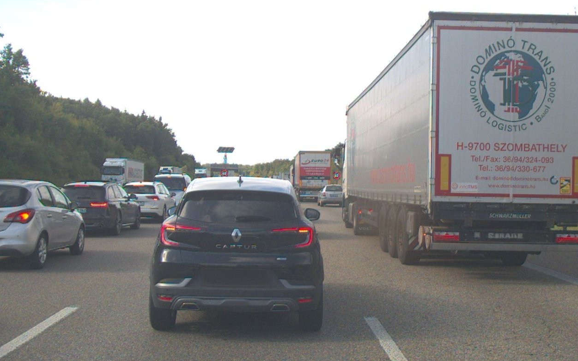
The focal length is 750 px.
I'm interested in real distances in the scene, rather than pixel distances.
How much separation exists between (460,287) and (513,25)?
387cm

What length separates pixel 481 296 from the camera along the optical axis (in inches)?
425

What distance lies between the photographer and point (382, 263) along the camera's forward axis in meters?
14.2

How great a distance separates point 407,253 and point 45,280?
6503 mm

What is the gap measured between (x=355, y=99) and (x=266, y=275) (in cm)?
1621

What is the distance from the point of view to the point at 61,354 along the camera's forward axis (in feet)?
21.7

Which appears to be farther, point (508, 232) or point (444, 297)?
point (508, 232)

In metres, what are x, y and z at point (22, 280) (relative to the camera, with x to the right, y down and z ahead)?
(-4.12, 1.48, 11.63)

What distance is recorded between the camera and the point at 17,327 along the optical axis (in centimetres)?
781

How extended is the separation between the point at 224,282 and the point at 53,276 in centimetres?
589

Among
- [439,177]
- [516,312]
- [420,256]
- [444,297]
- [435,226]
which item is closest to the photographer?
[516,312]

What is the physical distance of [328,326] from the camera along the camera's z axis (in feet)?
24.7

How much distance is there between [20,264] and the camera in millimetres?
12499

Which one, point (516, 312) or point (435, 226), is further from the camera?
point (435, 226)

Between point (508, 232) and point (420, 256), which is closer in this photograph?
point (508, 232)

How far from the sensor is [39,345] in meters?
6.95

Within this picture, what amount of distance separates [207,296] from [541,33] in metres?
7.01

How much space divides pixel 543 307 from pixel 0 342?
20.7 ft

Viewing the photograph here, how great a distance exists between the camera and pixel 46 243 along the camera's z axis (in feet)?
42.5

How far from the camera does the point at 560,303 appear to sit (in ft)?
31.6

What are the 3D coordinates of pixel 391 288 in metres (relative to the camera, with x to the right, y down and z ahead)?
(1.50, 1.52, 10.94)

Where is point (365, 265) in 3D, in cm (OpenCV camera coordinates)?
(142, 151, 1386)

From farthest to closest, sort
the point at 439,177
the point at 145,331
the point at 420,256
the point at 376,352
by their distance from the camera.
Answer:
the point at 420,256 > the point at 439,177 > the point at 145,331 > the point at 376,352
